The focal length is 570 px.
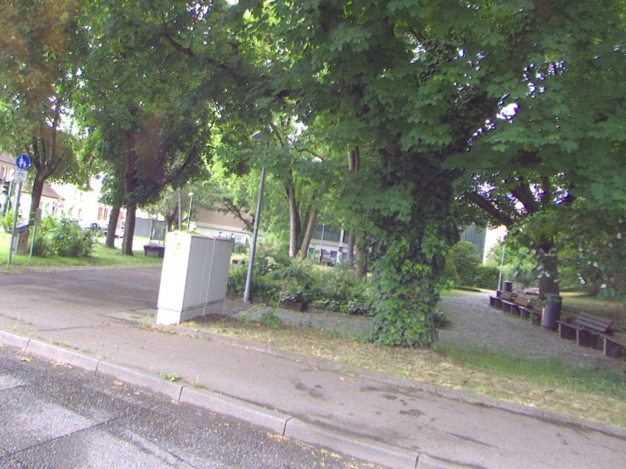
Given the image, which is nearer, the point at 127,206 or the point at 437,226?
the point at 437,226

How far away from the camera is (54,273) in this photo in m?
14.4

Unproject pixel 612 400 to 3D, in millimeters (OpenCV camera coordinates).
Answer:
(3510, 1903, 7594)

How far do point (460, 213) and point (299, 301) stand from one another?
689 cm

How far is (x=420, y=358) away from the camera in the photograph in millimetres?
8332

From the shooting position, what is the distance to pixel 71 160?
3060 centimetres

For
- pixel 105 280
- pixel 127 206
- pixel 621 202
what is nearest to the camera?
pixel 621 202

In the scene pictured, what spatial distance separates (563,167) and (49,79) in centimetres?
1034

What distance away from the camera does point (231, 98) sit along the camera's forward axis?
32.3ft

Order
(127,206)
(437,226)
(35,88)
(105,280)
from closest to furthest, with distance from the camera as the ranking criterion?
(437,226), (35,88), (105,280), (127,206)

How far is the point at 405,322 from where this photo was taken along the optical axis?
28.9ft

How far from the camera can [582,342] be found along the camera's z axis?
625 inches

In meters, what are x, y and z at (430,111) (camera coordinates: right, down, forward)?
(1.24, -1.29, 6.48)

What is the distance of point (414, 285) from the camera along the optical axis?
892 cm

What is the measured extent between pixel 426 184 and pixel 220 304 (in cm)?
401

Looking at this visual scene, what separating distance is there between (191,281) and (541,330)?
44.3ft

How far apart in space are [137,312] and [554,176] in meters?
6.57

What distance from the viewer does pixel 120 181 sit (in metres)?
26.1

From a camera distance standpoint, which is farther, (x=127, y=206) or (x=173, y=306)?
(x=127, y=206)

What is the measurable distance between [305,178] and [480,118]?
2.73 metres

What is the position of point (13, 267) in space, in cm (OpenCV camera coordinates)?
(-783, 85, 1402)

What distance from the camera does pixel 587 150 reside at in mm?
6920

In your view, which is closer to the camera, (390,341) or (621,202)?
(621,202)
